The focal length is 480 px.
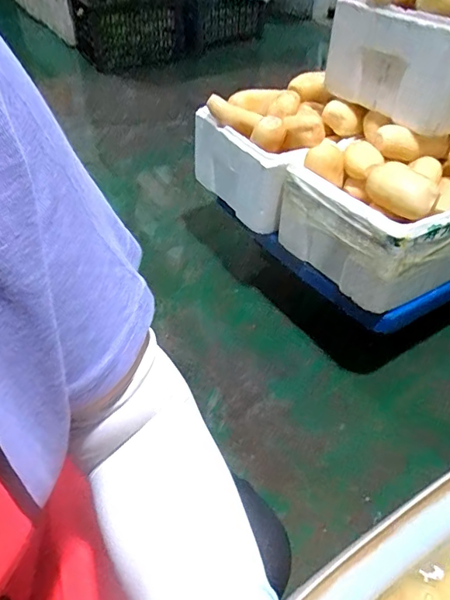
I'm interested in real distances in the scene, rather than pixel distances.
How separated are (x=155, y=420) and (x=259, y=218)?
0.751 metres

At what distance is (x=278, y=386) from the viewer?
3.673 feet

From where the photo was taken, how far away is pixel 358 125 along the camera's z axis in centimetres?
96.9

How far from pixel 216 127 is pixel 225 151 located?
0.058m

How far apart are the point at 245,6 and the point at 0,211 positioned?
2.652m

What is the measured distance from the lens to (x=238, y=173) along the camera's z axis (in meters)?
0.999

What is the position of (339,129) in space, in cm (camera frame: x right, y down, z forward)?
(24.6, -36.7, 102.1)

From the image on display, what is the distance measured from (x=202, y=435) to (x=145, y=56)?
7.892 feet

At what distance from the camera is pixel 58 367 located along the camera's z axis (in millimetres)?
247

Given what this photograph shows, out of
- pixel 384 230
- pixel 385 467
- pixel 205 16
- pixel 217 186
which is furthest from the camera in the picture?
pixel 205 16

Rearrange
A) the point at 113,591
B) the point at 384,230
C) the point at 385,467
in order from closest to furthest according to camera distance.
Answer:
the point at 113,591 → the point at 384,230 → the point at 385,467

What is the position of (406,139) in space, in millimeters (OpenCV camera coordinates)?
(320, -284, 839)

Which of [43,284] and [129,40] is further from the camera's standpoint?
[129,40]

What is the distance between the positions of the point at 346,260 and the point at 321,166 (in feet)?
0.617

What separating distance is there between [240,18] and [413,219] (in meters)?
2.126

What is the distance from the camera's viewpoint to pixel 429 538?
377 mm

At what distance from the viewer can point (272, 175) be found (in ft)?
3.093

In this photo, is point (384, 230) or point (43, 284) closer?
point (43, 284)

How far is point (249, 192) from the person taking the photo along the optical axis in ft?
3.289

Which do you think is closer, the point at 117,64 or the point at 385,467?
the point at 385,467

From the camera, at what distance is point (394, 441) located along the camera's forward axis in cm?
94.9

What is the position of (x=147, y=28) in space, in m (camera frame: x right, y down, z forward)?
(-0.376, -1.324, 2.316)

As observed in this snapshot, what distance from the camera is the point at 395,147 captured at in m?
0.877
